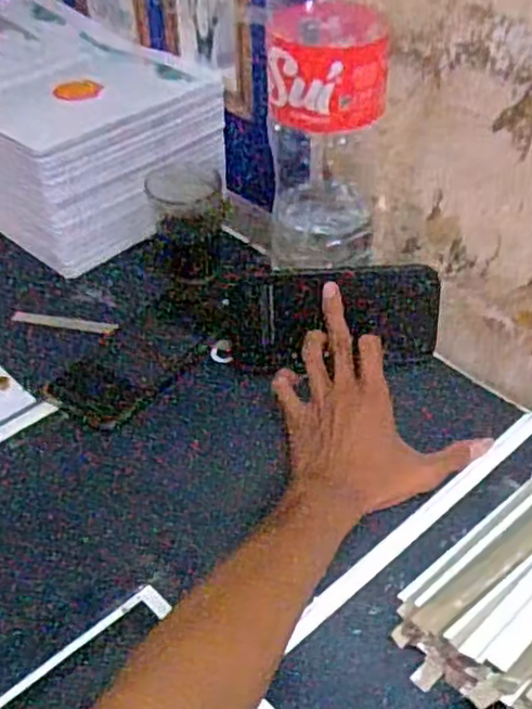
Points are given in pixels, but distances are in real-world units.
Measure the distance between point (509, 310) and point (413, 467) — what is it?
20.0 cm

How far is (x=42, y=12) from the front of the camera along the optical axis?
871mm

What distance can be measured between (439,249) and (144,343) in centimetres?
27.4

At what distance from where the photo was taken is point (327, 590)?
1.501 ft

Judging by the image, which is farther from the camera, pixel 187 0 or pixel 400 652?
pixel 187 0

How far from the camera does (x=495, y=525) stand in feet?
1.612

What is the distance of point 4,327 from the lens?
668 millimetres

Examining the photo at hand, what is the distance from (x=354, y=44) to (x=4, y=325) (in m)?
0.372

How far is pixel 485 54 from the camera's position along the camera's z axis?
559mm

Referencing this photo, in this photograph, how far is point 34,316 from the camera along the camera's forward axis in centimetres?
67.6

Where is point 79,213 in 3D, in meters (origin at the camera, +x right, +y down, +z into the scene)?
(-0.167, -0.122, 0.702)

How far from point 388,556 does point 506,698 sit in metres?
0.138

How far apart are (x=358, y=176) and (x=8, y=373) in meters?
0.348

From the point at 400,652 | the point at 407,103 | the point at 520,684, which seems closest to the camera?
the point at 520,684

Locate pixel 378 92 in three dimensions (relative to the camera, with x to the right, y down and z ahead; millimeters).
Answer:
(79, -174, 534)

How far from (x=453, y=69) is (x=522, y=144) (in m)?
0.077

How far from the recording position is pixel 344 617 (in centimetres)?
44.4

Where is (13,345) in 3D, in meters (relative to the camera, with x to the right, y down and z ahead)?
(-0.216, -0.004, 0.648)

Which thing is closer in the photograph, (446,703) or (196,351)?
(446,703)

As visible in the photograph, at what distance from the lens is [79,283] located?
715mm

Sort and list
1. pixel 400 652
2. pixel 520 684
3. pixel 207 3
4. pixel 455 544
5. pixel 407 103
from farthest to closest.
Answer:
pixel 207 3, pixel 407 103, pixel 455 544, pixel 400 652, pixel 520 684

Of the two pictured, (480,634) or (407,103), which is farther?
(407,103)

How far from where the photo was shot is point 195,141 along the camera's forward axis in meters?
0.753
